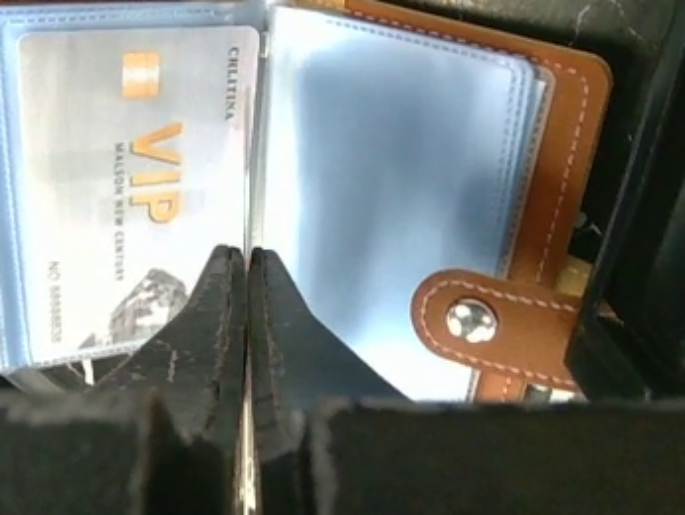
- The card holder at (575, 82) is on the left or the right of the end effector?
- right
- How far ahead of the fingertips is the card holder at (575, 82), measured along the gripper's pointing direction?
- 1.0 in
